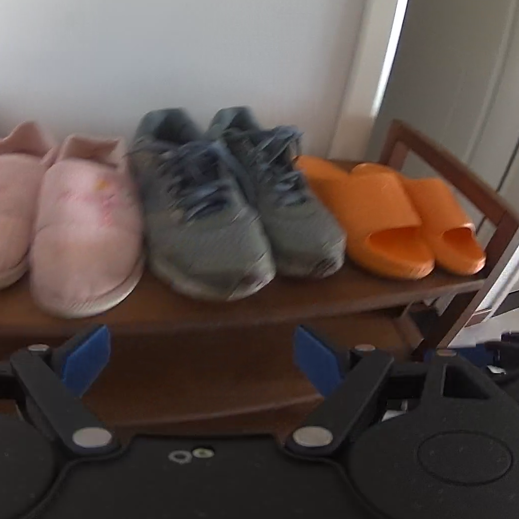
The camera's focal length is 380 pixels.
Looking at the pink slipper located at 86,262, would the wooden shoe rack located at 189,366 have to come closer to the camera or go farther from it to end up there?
Closer
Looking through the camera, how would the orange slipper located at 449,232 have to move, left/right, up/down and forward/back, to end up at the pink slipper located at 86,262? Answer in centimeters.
Left 37.5 cm; down 2.8 cm; back 9.2 cm
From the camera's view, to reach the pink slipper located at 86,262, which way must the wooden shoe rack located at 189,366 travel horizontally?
Left
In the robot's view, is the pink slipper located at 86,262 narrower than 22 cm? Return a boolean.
True
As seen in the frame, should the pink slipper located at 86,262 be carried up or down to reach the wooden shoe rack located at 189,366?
Down
